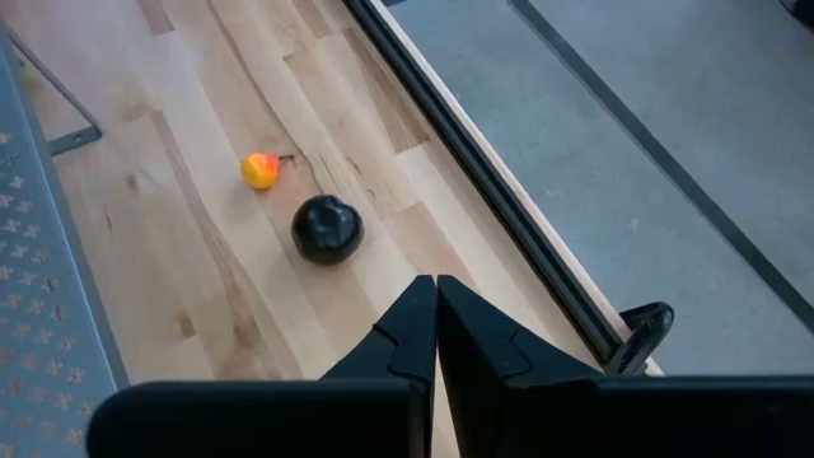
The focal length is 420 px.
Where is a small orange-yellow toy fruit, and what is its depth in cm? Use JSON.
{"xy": [261, 163], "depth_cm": 35.9}
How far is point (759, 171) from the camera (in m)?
1.547
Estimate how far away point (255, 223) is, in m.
0.365
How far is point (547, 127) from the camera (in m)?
1.534
